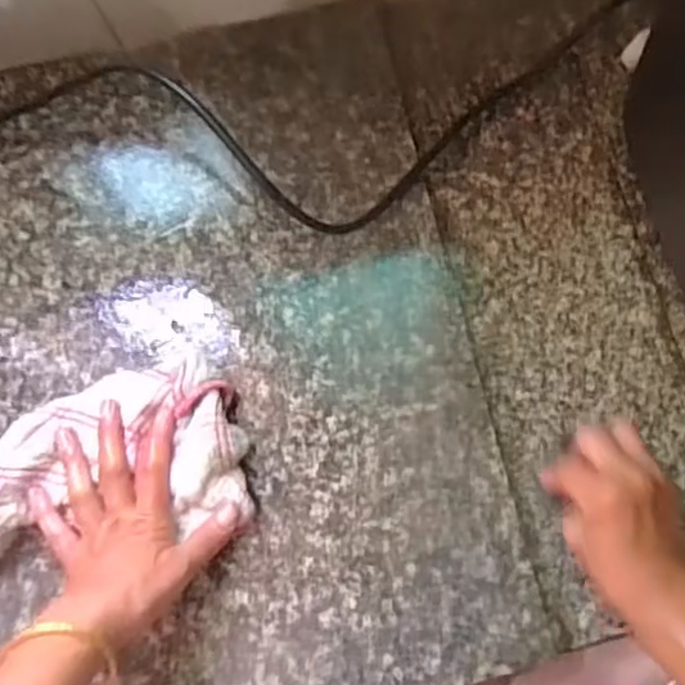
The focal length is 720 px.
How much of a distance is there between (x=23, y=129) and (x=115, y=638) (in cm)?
41.9

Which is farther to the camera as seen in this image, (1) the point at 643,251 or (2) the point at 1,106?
(2) the point at 1,106

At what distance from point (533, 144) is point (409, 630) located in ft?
1.299

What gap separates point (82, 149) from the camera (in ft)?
2.066

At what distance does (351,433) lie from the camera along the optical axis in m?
0.534

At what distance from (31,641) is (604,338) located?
1.390ft

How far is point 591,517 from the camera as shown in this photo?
439mm

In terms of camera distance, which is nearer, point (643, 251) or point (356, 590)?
point (356, 590)

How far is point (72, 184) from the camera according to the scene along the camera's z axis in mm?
623

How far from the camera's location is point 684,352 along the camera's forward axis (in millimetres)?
529

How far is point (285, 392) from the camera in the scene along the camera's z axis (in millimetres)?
549

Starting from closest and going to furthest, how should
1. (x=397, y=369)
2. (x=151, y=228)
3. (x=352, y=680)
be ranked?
(x=352, y=680), (x=397, y=369), (x=151, y=228)

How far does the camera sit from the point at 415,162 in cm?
58.5

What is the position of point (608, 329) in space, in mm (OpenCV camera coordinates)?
(211, -10, 542)

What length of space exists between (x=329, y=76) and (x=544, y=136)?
0.188 meters

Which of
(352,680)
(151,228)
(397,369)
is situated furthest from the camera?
(151,228)

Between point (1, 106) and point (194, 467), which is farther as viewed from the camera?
point (1, 106)

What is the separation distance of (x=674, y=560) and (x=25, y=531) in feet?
1.430

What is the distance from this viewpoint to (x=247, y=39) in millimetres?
658

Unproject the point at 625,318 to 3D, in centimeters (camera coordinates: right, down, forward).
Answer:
(22.5, -1.9, 54.1)

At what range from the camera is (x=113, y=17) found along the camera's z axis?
62.9 cm

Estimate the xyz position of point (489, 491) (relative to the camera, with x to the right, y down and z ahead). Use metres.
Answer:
(0.108, 0.107, 0.505)

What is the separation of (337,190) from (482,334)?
0.165 metres
